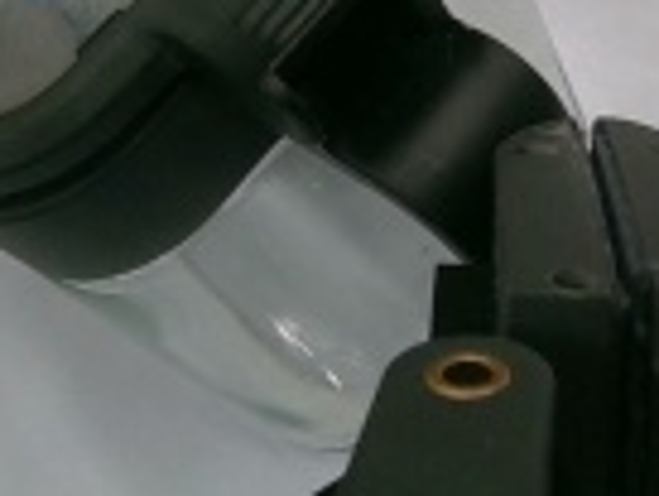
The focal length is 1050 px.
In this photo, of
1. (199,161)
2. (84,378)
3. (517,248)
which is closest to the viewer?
(517,248)

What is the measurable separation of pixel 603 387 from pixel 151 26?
0.054 meters

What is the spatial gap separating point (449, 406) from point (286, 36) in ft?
0.129

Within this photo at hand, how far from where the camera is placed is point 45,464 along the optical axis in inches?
7.82

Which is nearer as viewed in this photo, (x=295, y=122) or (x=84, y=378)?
(x=295, y=122)

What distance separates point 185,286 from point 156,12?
35mm

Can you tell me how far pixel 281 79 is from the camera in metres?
0.092

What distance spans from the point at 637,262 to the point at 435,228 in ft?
0.054

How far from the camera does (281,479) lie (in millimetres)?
175

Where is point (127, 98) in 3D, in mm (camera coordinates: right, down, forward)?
(-18, -14, 101)

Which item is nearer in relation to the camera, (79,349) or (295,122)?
(295,122)

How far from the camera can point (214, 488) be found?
0.181 m

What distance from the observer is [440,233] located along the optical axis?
0.277 ft

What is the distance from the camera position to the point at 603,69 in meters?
0.183

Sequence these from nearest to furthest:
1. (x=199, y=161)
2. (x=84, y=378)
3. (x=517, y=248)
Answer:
(x=517, y=248)
(x=199, y=161)
(x=84, y=378)

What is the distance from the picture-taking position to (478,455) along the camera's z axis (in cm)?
6.2

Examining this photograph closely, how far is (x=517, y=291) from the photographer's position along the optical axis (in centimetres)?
7.3

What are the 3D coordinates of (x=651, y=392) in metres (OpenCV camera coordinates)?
(0.023, 0.010, 0.073)

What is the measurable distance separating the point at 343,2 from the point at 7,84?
3.5 centimetres

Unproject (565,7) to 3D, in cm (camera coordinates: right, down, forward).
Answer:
(4.5, -4.6, 19.3)

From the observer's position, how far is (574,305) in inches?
2.84

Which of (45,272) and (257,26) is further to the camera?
(45,272)

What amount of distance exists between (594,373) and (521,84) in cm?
2.5
